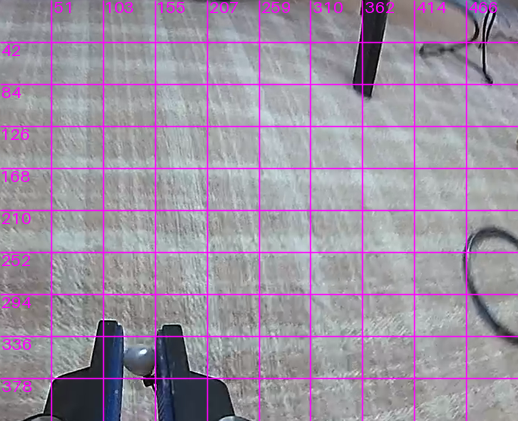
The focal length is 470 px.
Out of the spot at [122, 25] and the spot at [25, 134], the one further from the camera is the spot at [122, 25].
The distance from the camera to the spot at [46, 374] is 5.1 in.
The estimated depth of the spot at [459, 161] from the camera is 11.2 in.
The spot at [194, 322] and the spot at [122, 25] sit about 7.8 in from each other.
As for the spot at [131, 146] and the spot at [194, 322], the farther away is the spot at [131, 146].
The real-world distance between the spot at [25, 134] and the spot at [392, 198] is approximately 7.1 in.
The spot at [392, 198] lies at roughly 9.3 in from the camera.
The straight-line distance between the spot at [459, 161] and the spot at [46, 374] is 10.4 in.
